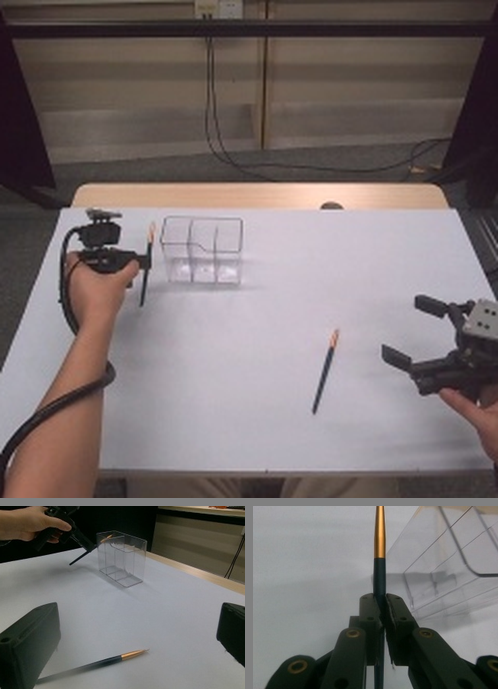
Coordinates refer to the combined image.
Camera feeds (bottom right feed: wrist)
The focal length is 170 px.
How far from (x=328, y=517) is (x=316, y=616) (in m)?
0.121

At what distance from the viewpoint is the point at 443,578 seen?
0.094 m

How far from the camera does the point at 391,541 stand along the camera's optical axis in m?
0.215

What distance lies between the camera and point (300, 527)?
0.172m

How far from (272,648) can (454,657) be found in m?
0.126

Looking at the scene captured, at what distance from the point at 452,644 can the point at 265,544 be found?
220 mm

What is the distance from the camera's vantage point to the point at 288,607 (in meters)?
0.138

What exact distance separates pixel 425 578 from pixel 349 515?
0.147 meters

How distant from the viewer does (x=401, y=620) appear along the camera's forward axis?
7.4cm

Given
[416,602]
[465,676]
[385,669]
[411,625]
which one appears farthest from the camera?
[385,669]

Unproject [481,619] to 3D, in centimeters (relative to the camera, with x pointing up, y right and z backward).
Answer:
(-2.8, 13.6, -22.2)

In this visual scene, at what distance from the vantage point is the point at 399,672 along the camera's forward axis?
0.497 ft

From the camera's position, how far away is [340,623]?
15.0cm

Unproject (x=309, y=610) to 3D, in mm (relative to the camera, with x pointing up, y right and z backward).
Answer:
(-12, -59, -144)

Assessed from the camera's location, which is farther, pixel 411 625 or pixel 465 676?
pixel 411 625

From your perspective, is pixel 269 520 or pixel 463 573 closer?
pixel 463 573

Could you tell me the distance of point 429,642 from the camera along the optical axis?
64 mm
